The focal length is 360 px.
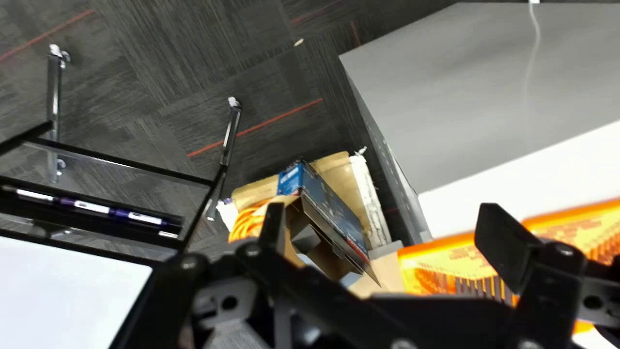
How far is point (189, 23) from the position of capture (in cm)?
124.1

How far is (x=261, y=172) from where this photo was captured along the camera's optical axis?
1508 mm

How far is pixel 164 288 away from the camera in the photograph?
9.6cm

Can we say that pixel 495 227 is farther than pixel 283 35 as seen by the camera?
No

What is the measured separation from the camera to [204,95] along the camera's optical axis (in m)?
1.36

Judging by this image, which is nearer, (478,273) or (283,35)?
(478,273)

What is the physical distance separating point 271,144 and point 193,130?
12.33 inches

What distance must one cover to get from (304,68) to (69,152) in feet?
2.88

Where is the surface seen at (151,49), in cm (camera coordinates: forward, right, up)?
(127.8, -58.1, 45.1)

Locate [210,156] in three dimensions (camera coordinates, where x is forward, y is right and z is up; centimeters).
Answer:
(146.9, -42.5, 7.9)

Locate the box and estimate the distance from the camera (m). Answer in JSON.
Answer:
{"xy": [441, 267], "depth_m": 0.406}

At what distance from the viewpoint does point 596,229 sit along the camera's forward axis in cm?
38.6

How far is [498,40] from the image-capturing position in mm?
707

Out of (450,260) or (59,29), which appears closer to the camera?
(450,260)

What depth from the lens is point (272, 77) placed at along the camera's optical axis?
1.33 meters

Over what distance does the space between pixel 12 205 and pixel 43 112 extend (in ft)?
2.12

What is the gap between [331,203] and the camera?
1324 millimetres

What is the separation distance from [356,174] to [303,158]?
23.5 centimetres
